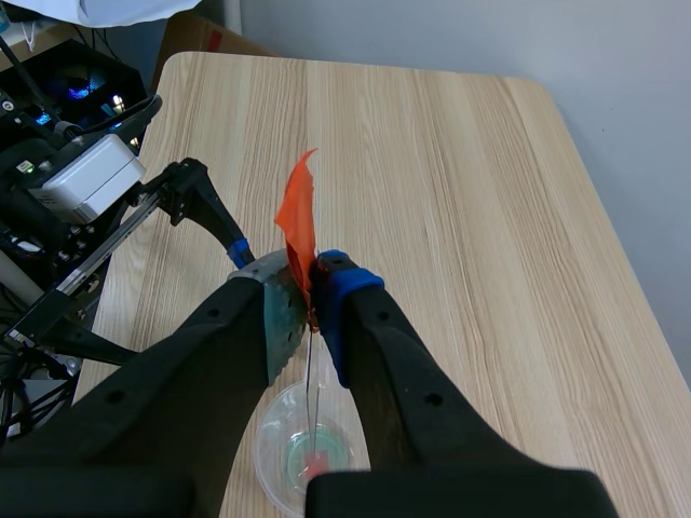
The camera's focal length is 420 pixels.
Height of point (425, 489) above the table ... 35 cm
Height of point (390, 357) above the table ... 33 cm
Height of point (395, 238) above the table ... 0 cm
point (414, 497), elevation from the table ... 35 cm
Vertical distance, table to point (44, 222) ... 18 cm
